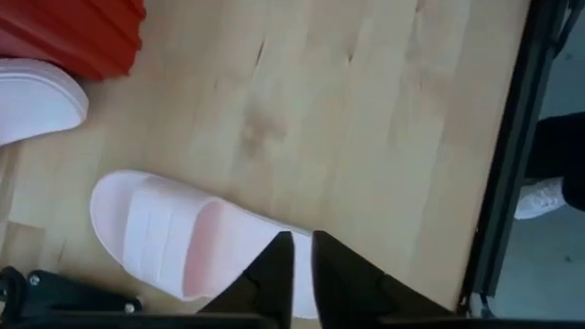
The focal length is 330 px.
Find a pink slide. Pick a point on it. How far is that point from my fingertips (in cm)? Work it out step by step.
Where the fingertips would meet: pixel (291, 244), depth ~ 11.0 cm
Pink slide: pixel (182, 238), depth ~ 27.5 cm
Ahead = object depth - fingertip depth = 27.5 - 11.0 = 16.5 cm
Right of the fingertips ~ -7.6 cm
Down from the fingertips ~ 2.4 cm
Total distance = sqrt(ahead**2 + right**2 + down**2) = sqrt(16.5**2 + (-7.6)**2 + 2.4**2) = 18.3 cm
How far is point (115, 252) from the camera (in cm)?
32.1
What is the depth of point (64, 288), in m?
0.32
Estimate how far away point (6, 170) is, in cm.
35.5
